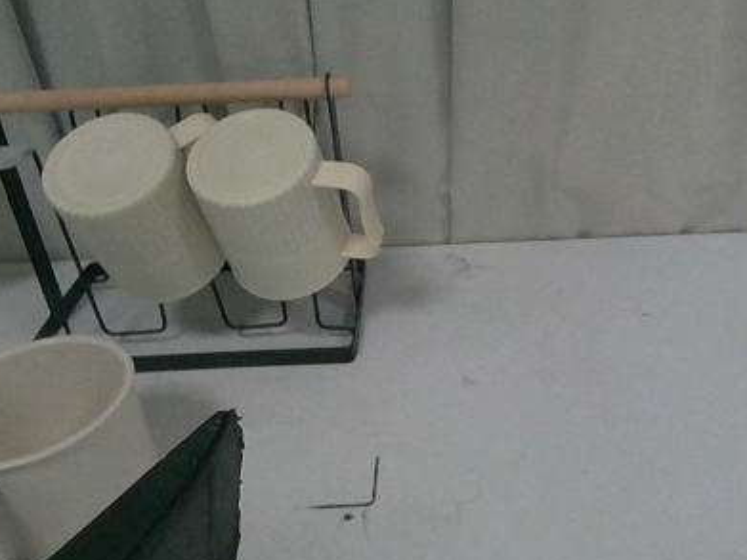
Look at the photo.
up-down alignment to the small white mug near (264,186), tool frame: down 11.2 cm
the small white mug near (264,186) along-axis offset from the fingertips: 30.2 cm
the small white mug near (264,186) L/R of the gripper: left
